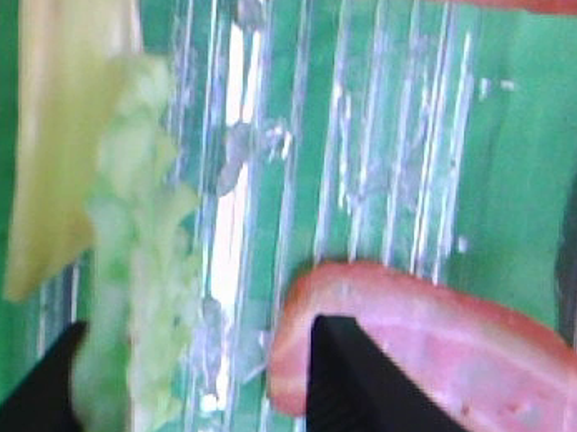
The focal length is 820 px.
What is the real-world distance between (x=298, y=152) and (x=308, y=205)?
15mm

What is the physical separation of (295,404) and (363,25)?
9.8 cm

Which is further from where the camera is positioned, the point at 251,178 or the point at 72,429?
the point at 251,178

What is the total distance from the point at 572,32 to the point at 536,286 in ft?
0.251

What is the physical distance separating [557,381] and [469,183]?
5.9 cm

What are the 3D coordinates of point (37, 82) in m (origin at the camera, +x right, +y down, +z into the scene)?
(-0.033, -0.018, 0.105)

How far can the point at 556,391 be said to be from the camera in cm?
20.7

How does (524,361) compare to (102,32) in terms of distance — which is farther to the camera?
(524,361)

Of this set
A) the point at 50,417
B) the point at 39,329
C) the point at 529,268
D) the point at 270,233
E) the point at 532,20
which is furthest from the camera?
the point at 529,268

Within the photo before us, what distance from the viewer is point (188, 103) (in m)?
0.187

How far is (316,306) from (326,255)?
0.014 m

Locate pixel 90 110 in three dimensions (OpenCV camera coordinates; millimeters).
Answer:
(-26, -14, 107)

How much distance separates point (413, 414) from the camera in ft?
0.303

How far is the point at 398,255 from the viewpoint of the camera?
23.0 centimetres

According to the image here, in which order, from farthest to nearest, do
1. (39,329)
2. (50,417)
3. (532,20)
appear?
(532,20) → (39,329) → (50,417)

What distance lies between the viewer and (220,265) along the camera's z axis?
20.1 cm

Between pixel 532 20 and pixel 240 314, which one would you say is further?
pixel 532 20

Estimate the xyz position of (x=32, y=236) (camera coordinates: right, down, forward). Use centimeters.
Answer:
(-3.5, 0.3, 11.1)

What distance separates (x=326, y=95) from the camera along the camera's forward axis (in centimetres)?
20.5

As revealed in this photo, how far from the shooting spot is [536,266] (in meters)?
0.260

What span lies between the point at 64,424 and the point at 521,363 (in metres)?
0.148

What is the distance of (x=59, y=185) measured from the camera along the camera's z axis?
0.357 feet

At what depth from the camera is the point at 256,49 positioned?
19.2 centimetres
